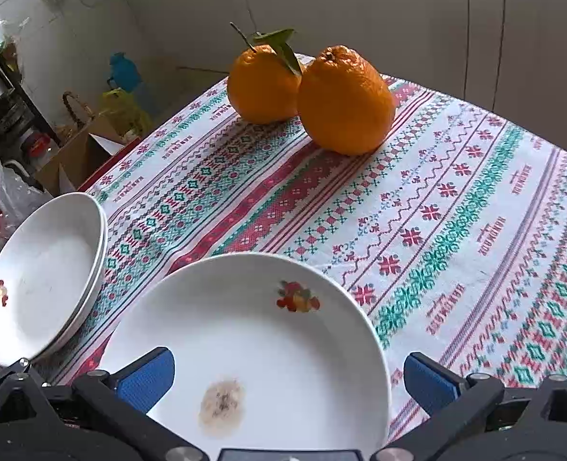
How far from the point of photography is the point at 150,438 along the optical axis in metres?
0.059

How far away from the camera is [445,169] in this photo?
0.894 feet

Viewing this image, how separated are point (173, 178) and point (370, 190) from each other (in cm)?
19.3

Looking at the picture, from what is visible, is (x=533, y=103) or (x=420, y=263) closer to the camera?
(x=420, y=263)

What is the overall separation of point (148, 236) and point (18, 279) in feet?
0.557

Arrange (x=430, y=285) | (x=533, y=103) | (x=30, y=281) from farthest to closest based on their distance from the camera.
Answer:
(x=533, y=103) > (x=30, y=281) > (x=430, y=285)

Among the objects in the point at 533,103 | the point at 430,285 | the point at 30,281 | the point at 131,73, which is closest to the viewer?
the point at 430,285

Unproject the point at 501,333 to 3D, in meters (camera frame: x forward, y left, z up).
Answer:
(0.186, -0.136, -0.060)

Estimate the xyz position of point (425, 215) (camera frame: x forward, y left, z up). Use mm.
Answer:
(252, -105, 13)

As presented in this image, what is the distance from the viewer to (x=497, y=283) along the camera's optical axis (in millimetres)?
206

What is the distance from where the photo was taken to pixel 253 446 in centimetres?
18.0

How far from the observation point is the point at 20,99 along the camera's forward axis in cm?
112.1

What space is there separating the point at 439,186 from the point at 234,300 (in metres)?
0.180

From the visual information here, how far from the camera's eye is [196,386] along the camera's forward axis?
0.698ft

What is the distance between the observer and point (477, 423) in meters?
0.064

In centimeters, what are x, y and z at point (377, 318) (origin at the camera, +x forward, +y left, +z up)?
(21.4, -5.9, -5.4)

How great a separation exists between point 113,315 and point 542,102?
942 mm

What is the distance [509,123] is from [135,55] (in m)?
1.813

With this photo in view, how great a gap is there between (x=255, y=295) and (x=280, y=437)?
0.091 m

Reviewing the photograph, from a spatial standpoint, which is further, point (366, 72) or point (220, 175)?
point (220, 175)

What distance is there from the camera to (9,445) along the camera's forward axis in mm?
44

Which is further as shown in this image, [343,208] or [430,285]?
[343,208]

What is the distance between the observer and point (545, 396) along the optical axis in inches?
2.56
